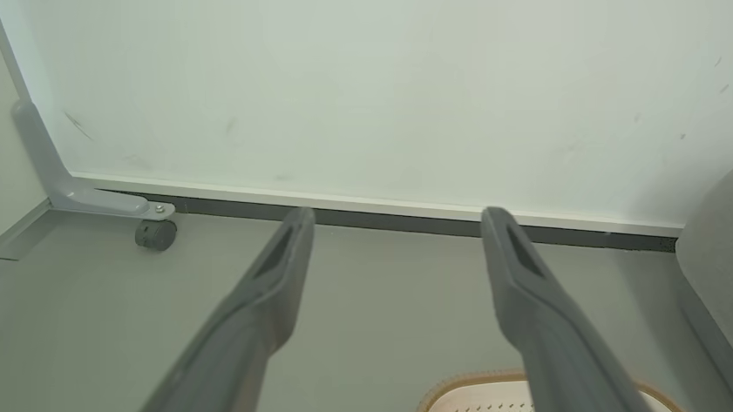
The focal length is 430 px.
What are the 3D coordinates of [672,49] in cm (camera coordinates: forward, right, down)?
(57.4, 44.9, -23.2)

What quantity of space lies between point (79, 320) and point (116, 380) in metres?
0.127

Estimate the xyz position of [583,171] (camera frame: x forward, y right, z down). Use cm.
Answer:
(70.3, 37.7, -6.1)

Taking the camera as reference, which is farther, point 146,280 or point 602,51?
point 146,280

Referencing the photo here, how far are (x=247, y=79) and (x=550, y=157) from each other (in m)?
0.509

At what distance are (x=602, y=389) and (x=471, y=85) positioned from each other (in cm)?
62.2

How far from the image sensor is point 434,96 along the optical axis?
0.647 m

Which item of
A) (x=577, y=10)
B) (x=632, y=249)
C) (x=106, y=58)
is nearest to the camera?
(x=577, y=10)

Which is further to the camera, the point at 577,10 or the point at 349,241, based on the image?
the point at 349,241

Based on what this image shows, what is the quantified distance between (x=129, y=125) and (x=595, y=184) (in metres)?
0.809

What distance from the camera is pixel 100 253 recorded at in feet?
2.350

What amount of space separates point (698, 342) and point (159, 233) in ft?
2.962

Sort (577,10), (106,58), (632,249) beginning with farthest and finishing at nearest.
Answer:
(632,249), (106,58), (577,10)

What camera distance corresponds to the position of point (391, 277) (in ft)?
2.348

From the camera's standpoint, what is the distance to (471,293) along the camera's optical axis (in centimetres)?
69.6

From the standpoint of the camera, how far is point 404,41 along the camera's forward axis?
0.602m

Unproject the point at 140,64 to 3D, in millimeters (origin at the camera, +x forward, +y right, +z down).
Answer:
(647, -345, -216)

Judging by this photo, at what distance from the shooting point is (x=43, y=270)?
68.0 cm

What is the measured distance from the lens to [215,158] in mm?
736

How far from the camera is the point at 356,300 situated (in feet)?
2.209

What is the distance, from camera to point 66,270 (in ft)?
2.242

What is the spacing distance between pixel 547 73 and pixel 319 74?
34.6cm

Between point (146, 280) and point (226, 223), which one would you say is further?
point (226, 223)
